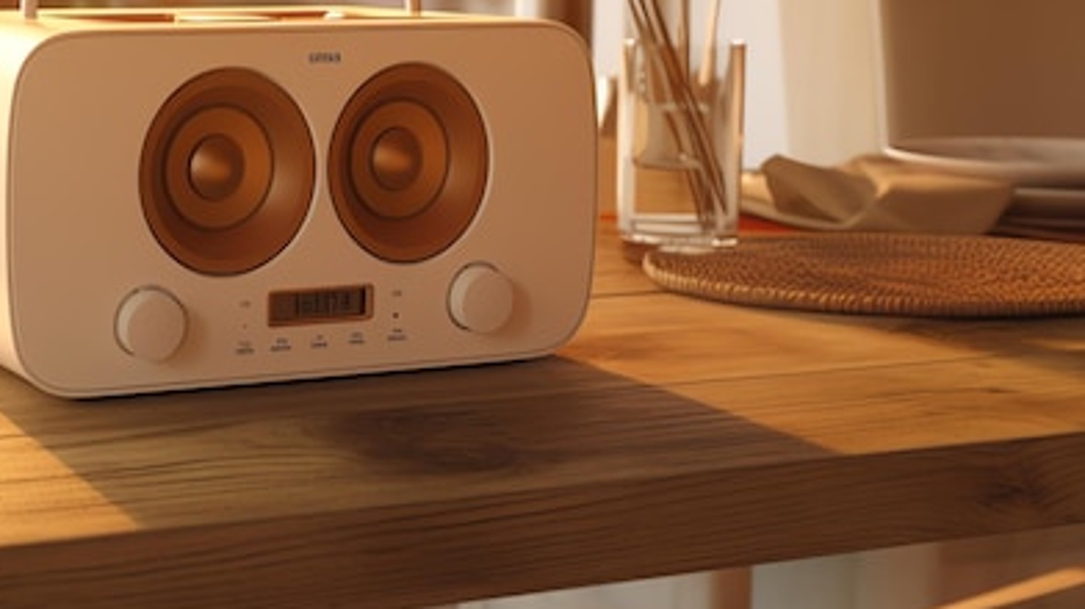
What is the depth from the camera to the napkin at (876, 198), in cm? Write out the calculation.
Edge pixels: (742, 190), (1011, 197)
Actual size across the line of sight ≈ 20.2 cm
Size in pixels = √((1011 − 742)² + (197 − 190)²) = 269 px
Focal length ≈ 1980 px
Depth = focal length × actual size ÷ size in pixels = 1980 × 20.2 ÷ 269 = 148.7 cm
